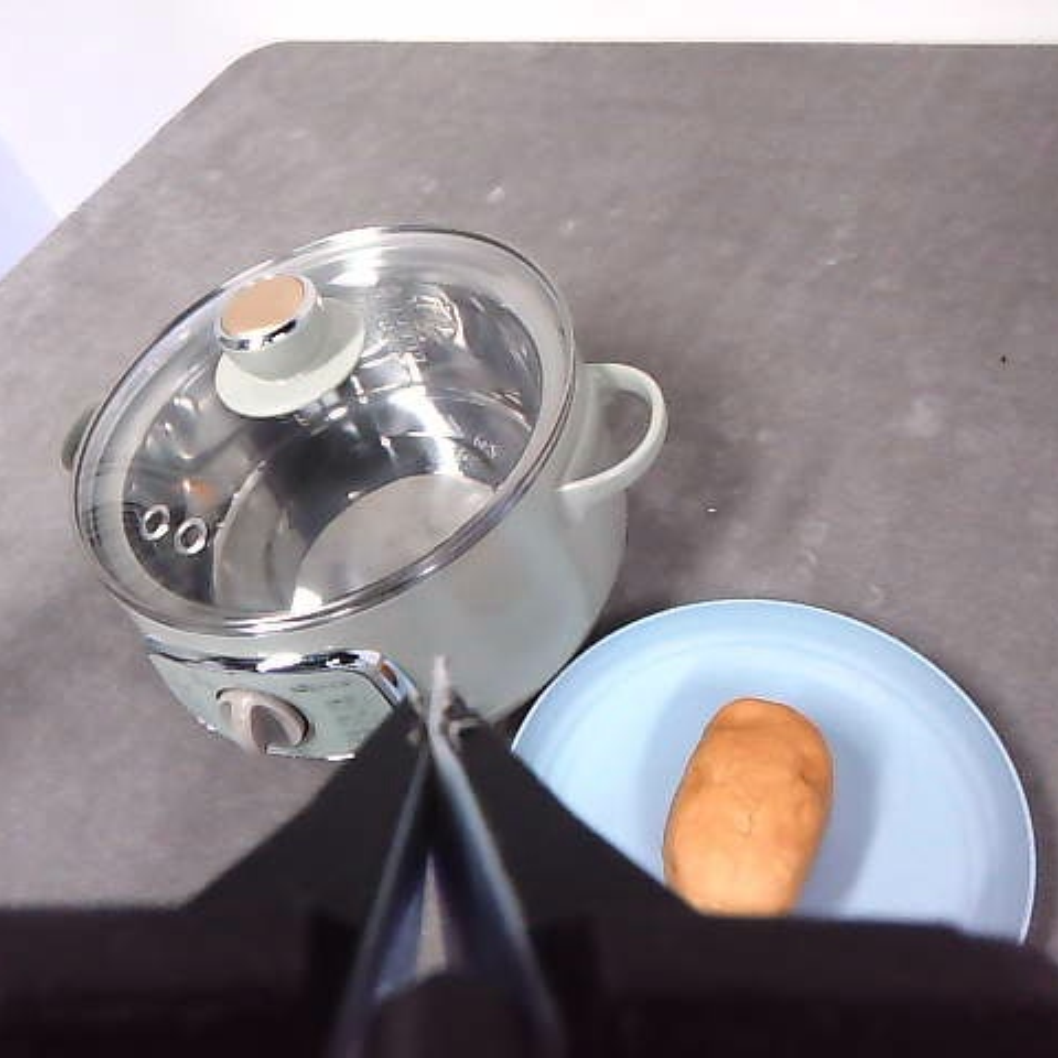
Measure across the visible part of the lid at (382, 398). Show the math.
Physical span ≈ 23.4 cm
Opposite edges: (95, 556), (559, 301)
Span in pixels = sqrt((559 - 95)^2 + (556 - 301)^2) = 529 px
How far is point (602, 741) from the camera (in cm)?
44.5
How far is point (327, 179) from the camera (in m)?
0.840
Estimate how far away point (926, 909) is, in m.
0.369
